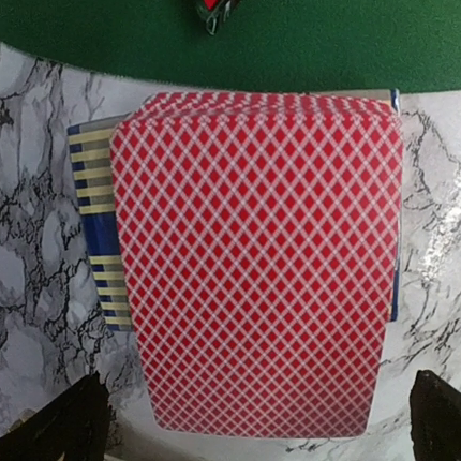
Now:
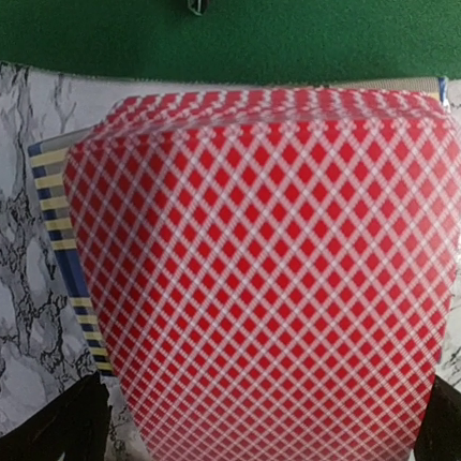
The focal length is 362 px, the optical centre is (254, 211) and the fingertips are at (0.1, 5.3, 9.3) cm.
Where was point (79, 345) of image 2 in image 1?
[84, 312]
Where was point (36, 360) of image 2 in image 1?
[40, 329]
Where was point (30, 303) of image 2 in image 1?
[41, 273]
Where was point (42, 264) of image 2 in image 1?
[58, 235]
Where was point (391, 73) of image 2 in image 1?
[358, 86]
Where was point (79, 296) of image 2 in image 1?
[99, 254]
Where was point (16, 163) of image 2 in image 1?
[44, 145]
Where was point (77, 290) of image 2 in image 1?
[98, 249]
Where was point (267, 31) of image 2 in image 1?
[264, 51]
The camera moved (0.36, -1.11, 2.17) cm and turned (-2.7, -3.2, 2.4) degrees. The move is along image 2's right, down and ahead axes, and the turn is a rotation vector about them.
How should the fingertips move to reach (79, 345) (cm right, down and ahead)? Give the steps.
Match in image 1: (84, 312)
Lens distortion: too large to triangulate
Estimated depth ~ 11.2 cm
Right of the camera ~ -6.2 cm
Down from the camera ~ 4.8 cm
From the fingertips = (right, down, depth) - fingertips = (-6.2, 4.8, 11.2) - (0.1, 5.3, 9.3) = (-6.3, -0.5, 1.9) cm
Would the fingertips close on that exact spot? no
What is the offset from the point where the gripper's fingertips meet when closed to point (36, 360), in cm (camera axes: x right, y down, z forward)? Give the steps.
Match in image 1: (40, 329)
Lens distortion: too large to triangulate
Estimated depth ~ 11.9 cm
Right of the camera ~ -8.7 cm
Down from the camera ~ 6.0 cm
From the fingertips = (right, down, depth) - fingertips = (-8.7, 6.0, 11.9) - (0.1, 5.3, 9.3) = (-8.8, 0.7, 2.6) cm
Would the fingertips close on that exact spot? no
